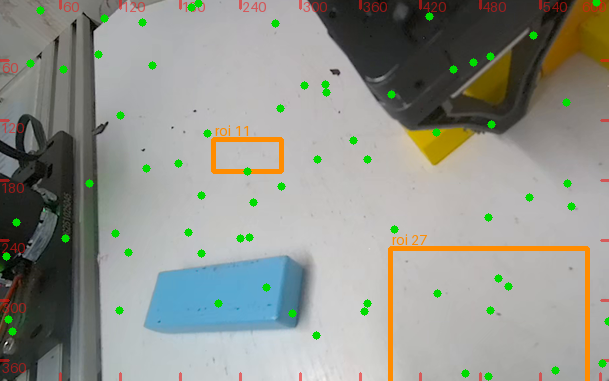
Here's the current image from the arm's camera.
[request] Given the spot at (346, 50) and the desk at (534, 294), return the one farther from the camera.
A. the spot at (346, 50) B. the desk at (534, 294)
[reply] B. the desk at (534, 294)
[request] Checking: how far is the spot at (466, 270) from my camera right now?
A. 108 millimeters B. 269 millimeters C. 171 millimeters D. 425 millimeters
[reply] C. 171 millimeters
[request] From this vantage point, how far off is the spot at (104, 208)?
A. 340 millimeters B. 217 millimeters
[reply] A. 340 millimeters
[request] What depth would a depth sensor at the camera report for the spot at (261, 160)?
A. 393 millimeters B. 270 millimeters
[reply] B. 270 millimeters
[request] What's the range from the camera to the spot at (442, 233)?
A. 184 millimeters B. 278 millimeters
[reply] A. 184 millimeters
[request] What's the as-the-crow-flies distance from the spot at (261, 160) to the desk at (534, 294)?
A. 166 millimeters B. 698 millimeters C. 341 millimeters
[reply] A. 166 millimeters
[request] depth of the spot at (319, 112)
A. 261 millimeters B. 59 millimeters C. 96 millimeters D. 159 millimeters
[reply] A. 261 millimeters
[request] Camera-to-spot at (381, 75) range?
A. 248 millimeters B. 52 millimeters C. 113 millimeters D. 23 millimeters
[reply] C. 113 millimeters
